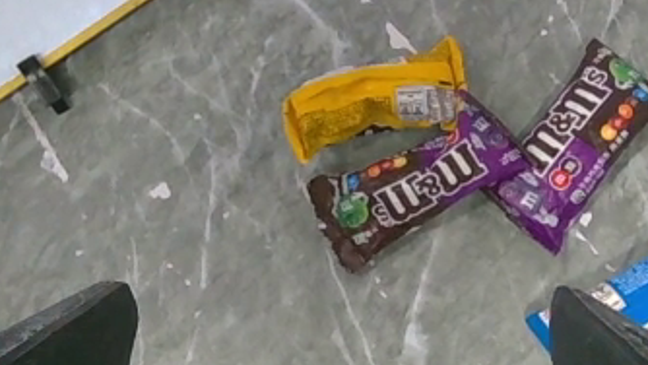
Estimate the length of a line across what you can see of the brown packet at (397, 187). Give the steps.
Real span ≈ 11.9 cm
Endpoints: (323, 232), (501, 125)
Apparent span = √((501 - 323)² + (232 - 125)²) = 208 px
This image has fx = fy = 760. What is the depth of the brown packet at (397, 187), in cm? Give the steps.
Depth = focal length · real span / apparent span = 760 · 11.9 / 208 = 43.5 cm
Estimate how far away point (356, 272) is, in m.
0.449
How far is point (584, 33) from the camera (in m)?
0.471
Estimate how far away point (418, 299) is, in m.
0.440
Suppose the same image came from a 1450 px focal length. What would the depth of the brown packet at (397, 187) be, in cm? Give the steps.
Depth = focal length · real span / apparent span = 1450 · 11.9 / 208 = 83.0 cm
